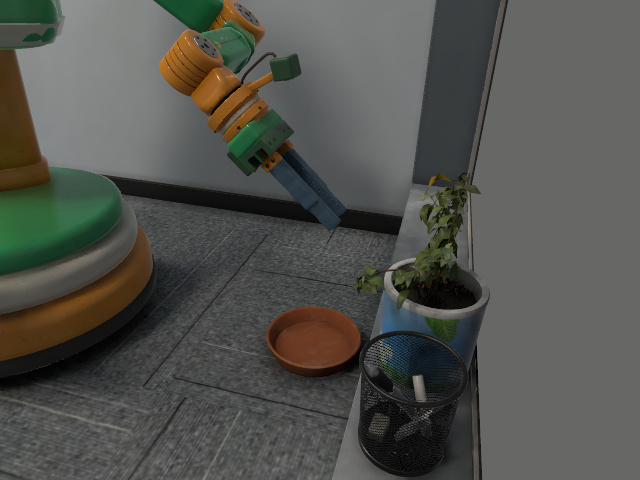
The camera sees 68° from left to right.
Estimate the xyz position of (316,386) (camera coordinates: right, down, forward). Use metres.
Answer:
(-0.005, 0.212, 0.682)

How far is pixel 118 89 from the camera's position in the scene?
3.780 ft

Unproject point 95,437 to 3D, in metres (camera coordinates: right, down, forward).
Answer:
(-0.282, 0.248, 0.593)

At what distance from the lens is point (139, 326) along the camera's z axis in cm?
78.8

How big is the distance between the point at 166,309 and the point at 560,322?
2.302 feet

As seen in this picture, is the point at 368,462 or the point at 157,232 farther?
the point at 157,232

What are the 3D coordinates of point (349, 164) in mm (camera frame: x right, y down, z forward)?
(68, -173, 1083)

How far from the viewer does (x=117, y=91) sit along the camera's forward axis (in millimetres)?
1155

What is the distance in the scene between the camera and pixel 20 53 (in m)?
1.18

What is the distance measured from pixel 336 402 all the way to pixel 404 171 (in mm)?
575

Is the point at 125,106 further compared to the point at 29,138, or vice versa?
the point at 125,106

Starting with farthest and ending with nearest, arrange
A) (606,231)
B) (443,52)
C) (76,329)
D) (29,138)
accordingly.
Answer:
(443,52)
(29,138)
(76,329)
(606,231)

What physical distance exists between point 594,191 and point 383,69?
800mm

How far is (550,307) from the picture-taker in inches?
11.31

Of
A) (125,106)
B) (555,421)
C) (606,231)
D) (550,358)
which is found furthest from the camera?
(125,106)

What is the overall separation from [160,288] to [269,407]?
36.3 cm

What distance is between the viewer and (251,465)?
56.5 cm

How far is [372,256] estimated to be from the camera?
102.5 centimetres

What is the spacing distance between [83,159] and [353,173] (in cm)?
74.2

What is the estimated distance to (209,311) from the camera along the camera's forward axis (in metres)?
0.83

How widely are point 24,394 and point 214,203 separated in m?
0.66

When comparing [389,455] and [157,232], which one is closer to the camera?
[389,455]

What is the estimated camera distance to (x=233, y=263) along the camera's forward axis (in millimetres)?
979
